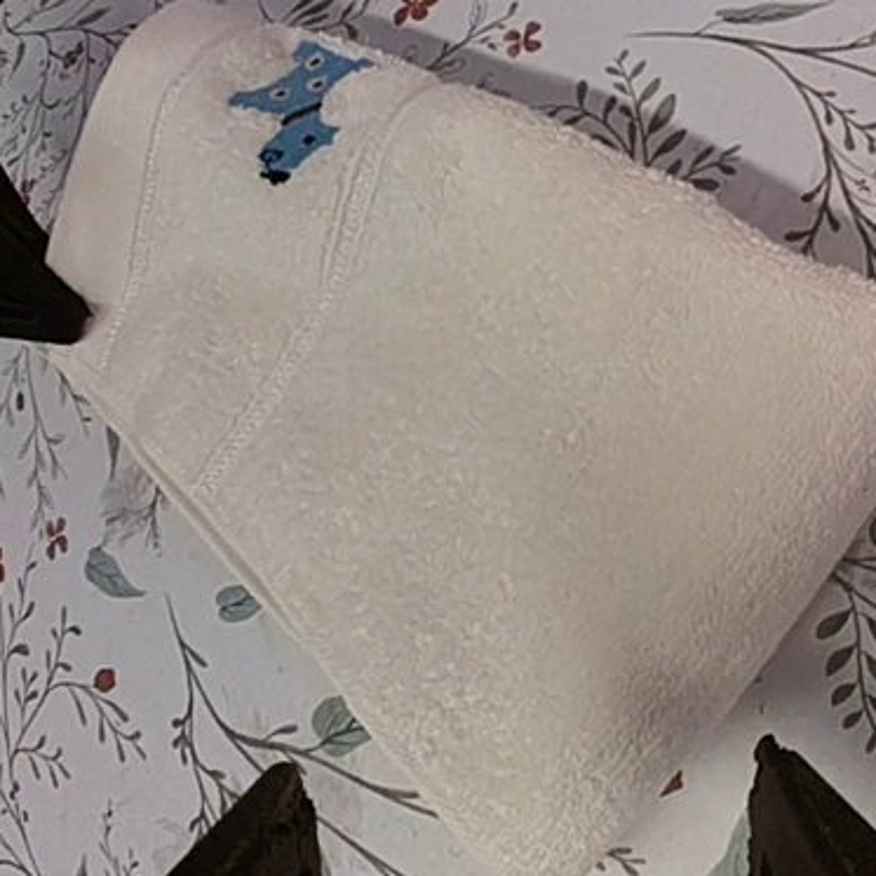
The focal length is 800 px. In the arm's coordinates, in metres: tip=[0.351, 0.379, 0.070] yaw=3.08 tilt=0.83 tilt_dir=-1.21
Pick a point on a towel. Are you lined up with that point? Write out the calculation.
Towel: at (536, 440)
Where the gripper would land, going straight down: (624, 754)
Gap right in the picture ≈ -0.016 m
Gap up in the picture ≈ 0.058 m
Picture right, in the arm's axes = (cos(yaw), sin(yaw)) = (cos(3.08), sin(3.08)) = (-0.998, 0.062)
Picture up, in the arm's axes = (-sin(yaw), cos(yaw)) = (-0.062, -0.998)
Move = gap right × picture right + gap up × picture up = -0.016 × (-0.998, 0.062) + 0.058 × (-0.062, -0.998) = (0.012, -0.059) m
Goal = tip + move = (0.351, 0.379) + (0.012, -0.059) = (0.363, 0.320) m
Length of the move = √(0.012² + (-0.059)²) = 0.060 m
Lined up (within 0.02 m)? 0.060 ≥ 0.02, so no
